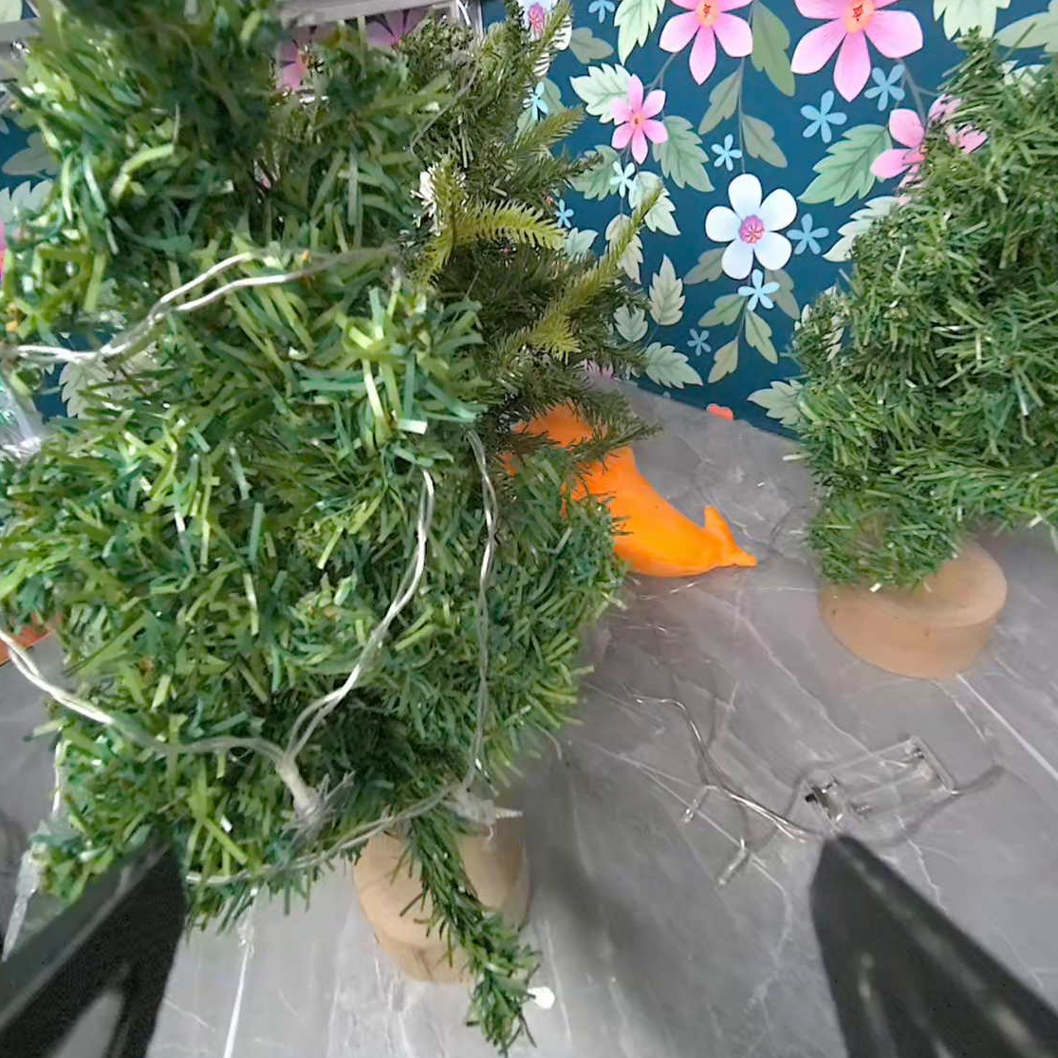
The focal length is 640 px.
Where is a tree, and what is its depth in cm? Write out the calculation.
Pixel: (314, 569)
Edge pixels: (253, 901), (351, 31)
Span in the image = √((351 - 253)² + (901 - 31)²) = 876 px
Actual span ≈ 19.1 cm
Distance from the camera = focal length × actual span / span in the image = 640 × 19.1 / 876 = 14.0 cm
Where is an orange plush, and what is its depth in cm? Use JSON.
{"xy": [662, 546], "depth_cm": 50.7}
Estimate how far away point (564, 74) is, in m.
0.66
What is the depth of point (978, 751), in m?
0.40
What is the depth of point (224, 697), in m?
0.14
